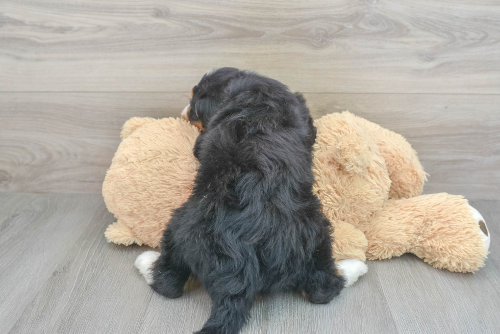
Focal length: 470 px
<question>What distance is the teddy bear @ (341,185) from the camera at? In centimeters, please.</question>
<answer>82.5 cm</answer>
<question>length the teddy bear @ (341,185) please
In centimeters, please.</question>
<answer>68.0 cm</answer>
